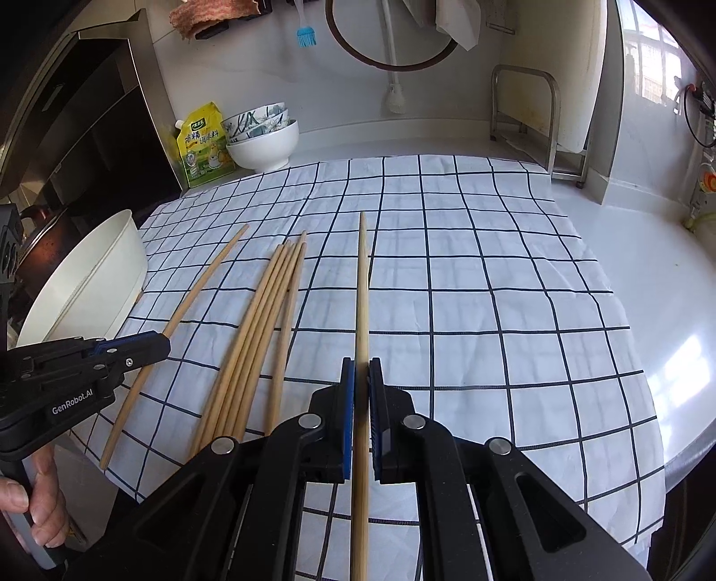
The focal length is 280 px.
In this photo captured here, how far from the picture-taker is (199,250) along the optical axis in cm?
29.3

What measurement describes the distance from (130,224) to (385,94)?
0.474 metres

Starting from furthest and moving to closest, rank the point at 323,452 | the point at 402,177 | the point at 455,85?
the point at 455,85
the point at 402,177
the point at 323,452

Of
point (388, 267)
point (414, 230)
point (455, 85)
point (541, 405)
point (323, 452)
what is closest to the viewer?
point (323, 452)

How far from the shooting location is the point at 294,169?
364 millimetres

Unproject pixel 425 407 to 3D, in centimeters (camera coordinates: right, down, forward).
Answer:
(3.7, 5.7, 14.3)

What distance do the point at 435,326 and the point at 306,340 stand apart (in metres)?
0.088

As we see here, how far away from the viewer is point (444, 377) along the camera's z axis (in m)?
0.153

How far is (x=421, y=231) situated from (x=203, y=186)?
19.50 inches

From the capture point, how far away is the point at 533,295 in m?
0.179

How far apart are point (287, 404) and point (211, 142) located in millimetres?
564

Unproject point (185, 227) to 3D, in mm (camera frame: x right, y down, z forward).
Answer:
(-268, -120, 350)

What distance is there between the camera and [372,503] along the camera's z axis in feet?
0.366

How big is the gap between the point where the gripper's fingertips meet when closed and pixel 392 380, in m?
0.035

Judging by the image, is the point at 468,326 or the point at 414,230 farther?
the point at 414,230

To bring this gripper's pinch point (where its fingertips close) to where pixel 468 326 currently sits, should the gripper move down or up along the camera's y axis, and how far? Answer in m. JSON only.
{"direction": "up", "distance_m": 0.022}

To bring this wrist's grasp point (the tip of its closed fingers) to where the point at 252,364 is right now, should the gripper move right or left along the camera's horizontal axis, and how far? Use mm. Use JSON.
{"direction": "left", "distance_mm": 74}

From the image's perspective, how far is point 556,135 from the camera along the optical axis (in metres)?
0.239

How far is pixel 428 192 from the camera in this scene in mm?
296

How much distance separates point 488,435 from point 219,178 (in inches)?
24.46

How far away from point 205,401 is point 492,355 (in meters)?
0.194

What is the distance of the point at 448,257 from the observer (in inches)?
8.67

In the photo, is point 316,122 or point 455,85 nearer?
point 455,85

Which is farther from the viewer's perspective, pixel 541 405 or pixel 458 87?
pixel 458 87

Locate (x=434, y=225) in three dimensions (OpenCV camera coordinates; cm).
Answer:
(7.2, -7.7, 25.1)

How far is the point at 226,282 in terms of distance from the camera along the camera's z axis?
0.240m

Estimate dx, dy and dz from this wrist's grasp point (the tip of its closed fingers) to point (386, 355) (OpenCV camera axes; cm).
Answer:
(1.6, -0.5, 4.0)
